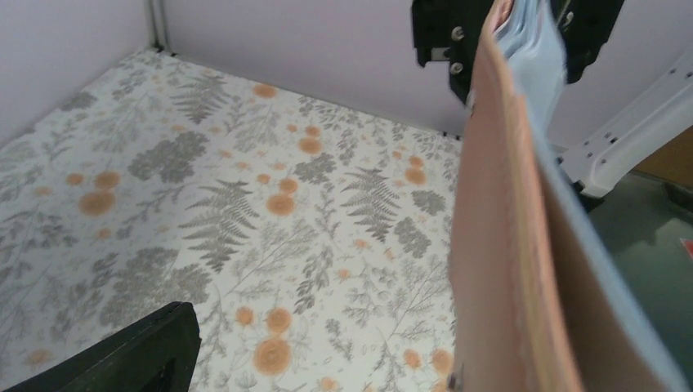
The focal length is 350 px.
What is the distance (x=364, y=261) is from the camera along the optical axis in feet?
1.621

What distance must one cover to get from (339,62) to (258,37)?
0.176m

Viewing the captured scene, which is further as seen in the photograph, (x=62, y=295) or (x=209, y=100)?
(x=209, y=100)

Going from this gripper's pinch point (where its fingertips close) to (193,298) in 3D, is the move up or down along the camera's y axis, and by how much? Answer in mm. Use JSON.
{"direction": "down", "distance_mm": 85}

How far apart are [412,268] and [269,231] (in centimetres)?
20.9

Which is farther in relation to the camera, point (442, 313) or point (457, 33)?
point (442, 313)

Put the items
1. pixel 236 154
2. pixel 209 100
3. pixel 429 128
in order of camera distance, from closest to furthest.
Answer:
pixel 236 154 → pixel 209 100 → pixel 429 128

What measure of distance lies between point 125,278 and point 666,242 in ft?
2.959

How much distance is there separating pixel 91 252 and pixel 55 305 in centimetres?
6.6

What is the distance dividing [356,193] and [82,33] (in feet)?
1.685

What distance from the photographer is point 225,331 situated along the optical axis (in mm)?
392

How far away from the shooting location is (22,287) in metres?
0.375

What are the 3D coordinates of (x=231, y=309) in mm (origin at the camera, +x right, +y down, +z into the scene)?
(-135, 133, 410)

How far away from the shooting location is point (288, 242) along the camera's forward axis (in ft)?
1.599

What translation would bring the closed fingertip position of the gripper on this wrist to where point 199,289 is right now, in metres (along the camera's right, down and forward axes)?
(-0.177, 0.077, 0.322)

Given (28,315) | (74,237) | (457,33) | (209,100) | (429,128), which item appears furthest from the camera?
(429,128)

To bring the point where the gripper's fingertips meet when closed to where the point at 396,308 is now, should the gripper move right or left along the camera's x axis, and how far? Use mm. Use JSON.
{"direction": "right", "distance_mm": 61}

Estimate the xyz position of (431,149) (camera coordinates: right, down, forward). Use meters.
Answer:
(0.166, -0.089, 0.701)

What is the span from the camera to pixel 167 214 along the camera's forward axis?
0.472 metres

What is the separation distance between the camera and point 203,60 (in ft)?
2.571

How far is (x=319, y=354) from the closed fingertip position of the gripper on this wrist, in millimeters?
338

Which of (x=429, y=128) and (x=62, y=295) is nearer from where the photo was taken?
(x=62, y=295)

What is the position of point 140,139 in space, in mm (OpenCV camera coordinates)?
(-323, -87, 548)

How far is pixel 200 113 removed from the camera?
24.29 inches

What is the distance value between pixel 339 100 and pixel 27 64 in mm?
537

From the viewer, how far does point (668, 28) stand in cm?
61.7

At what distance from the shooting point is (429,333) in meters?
0.445
